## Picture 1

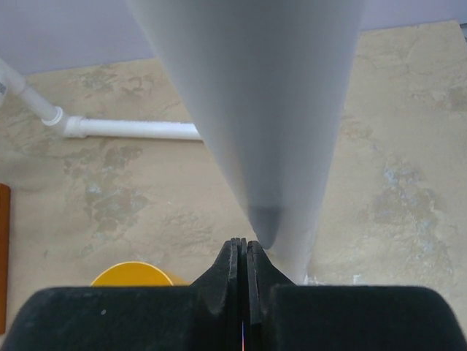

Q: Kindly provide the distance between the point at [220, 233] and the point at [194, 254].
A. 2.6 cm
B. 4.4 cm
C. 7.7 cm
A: B. 4.4 cm
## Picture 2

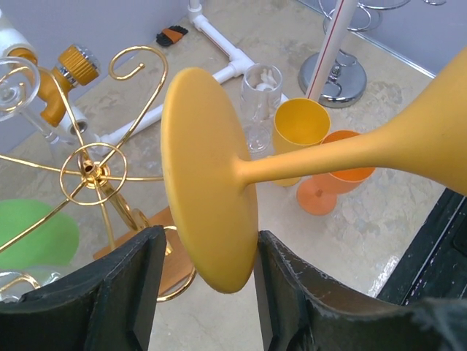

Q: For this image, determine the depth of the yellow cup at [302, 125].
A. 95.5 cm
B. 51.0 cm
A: B. 51.0 cm
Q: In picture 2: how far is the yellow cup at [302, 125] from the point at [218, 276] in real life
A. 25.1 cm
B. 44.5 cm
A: B. 44.5 cm
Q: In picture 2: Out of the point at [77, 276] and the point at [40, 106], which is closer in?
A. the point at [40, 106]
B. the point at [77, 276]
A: B. the point at [77, 276]
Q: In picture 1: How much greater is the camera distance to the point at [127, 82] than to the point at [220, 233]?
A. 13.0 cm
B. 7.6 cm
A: A. 13.0 cm
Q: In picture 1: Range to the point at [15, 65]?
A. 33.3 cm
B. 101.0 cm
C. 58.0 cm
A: C. 58.0 cm
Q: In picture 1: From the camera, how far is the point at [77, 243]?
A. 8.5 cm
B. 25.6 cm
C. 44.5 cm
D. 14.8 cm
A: C. 44.5 cm
